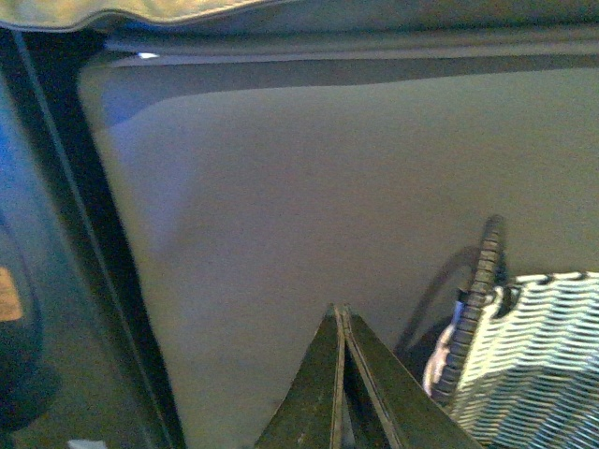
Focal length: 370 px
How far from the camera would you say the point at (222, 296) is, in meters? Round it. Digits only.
0.33
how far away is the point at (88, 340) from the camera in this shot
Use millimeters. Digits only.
332
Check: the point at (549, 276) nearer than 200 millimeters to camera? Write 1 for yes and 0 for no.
0
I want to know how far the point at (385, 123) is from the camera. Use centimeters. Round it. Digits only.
25
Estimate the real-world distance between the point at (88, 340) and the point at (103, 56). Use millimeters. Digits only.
241
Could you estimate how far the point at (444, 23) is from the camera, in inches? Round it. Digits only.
9
